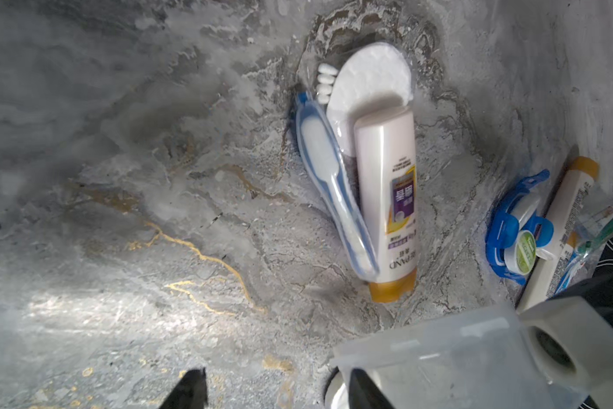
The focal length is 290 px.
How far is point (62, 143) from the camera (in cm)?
10.9
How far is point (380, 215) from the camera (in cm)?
17.9
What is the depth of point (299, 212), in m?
0.172
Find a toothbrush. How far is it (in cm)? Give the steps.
Position in the image: (331, 186)
Endpoints: (299, 93), (364, 279)
Size in the image = sqrt((364 - 299)^2 + (279 - 93)^2) = 197 px
Physical size: about 11.6 cm
Distance = focal length * physical size / size in the image = 290 * 11.6 / 197 = 17.1 cm
